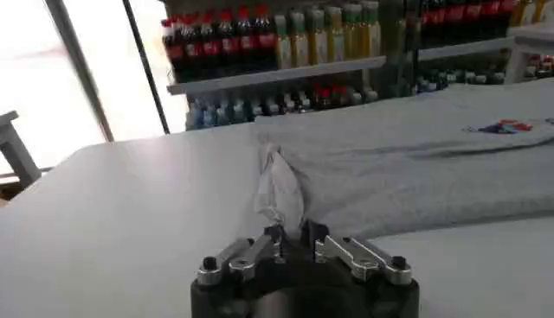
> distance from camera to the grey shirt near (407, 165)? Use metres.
The depth is 0.294 m.
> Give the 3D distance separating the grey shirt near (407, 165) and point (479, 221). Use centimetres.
Approximately 8.8 cm.
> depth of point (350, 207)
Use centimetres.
About 24.5 cm.
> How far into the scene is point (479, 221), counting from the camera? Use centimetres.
Roughly 22.2 cm.
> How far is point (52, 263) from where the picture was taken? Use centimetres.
Approximately 23.4 cm.
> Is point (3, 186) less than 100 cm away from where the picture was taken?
No.
